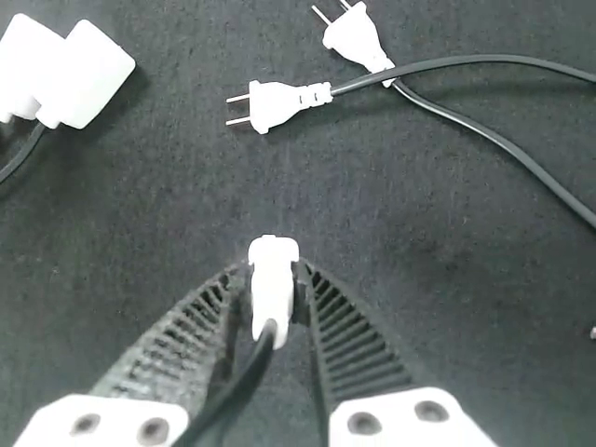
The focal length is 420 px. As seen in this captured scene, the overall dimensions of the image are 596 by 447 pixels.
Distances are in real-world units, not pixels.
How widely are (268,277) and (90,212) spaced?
0.453 ft

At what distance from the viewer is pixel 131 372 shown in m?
0.085

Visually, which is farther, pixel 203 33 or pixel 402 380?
pixel 203 33

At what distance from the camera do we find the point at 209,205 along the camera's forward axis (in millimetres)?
206

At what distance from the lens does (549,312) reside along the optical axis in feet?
0.572

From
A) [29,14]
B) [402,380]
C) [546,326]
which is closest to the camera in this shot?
[402,380]

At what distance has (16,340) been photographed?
8.34 inches

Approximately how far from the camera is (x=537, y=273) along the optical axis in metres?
0.177

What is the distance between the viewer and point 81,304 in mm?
209

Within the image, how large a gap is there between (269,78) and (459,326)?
0.147 metres

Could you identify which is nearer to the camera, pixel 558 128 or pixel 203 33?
pixel 558 128

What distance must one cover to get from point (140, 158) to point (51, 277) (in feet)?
0.245

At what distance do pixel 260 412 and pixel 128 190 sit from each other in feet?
0.412

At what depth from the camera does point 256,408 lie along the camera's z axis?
7.39 inches

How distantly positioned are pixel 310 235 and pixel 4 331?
0.165 meters

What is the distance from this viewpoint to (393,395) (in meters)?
0.081

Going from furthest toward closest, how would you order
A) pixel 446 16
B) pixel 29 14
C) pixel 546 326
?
pixel 29 14 → pixel 446 16 → pixel 546 326

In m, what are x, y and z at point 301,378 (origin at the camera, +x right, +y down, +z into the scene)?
(-0.003, 0.069, 0.186)

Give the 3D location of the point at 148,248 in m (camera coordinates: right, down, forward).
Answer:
(-0.078, 0.012, 0.207)

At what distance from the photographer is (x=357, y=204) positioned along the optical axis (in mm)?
194

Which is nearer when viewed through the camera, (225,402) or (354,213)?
(225,402)

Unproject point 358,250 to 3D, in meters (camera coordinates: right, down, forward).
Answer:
(0.023, 0.012, 0.191)
